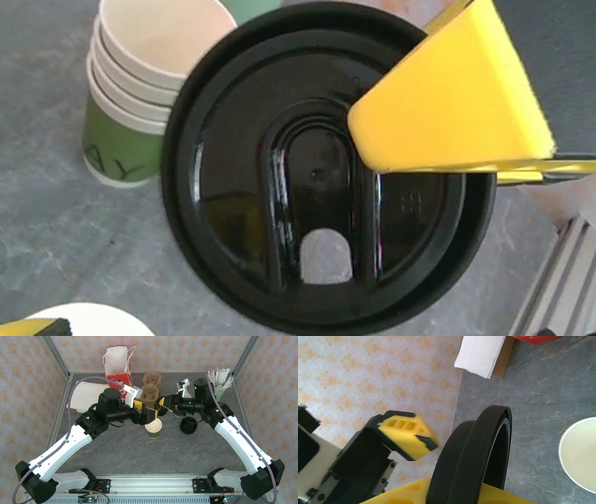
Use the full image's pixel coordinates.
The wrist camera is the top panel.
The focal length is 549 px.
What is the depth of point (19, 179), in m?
0.402
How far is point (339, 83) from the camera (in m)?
0.140
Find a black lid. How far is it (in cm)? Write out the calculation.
Pixel: (328, 169)
Edge pixels: (244, 24), (391, 326)
Apparent span = √((391 − 244)² + (326 − 24)²) = 336 px
True span ≈ 8.5 cm
Depth = focal length × true span ÷ apparent span = 549 × 8.5 ÷ 336 = 13.9 cm
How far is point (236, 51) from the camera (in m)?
0.144
